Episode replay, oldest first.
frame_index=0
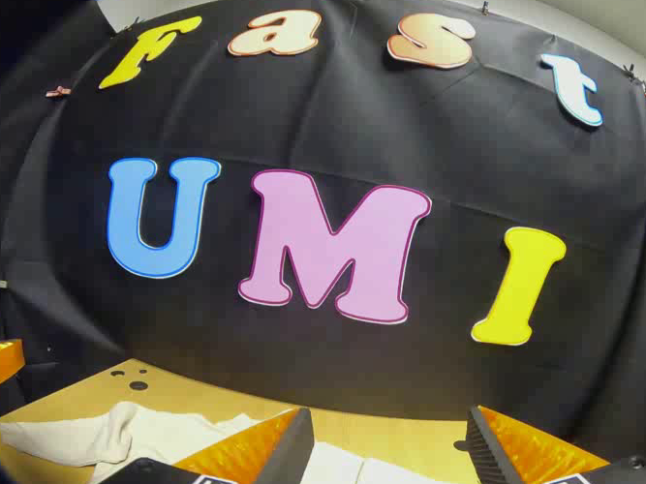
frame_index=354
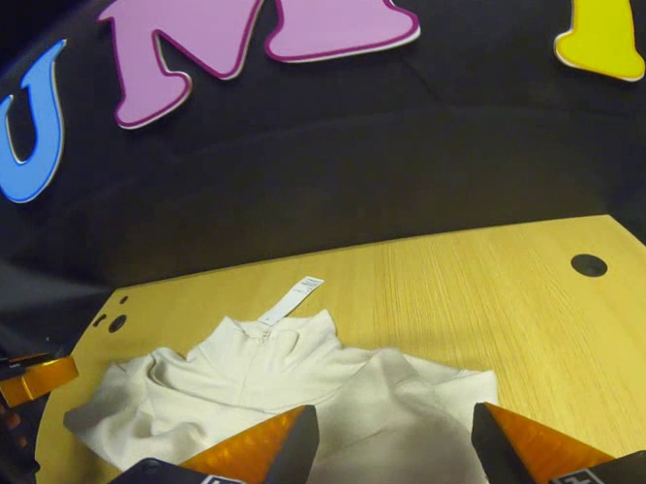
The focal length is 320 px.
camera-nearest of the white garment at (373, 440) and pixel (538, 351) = The white garment at (373, 440).
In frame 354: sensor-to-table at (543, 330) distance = 10.3 inches.
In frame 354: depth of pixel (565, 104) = 11.7 inches.
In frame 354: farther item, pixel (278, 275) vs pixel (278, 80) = Pixel (278, 275).
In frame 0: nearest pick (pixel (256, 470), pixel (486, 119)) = Pixel (256, 470).
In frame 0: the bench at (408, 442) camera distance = 22.1 inches.
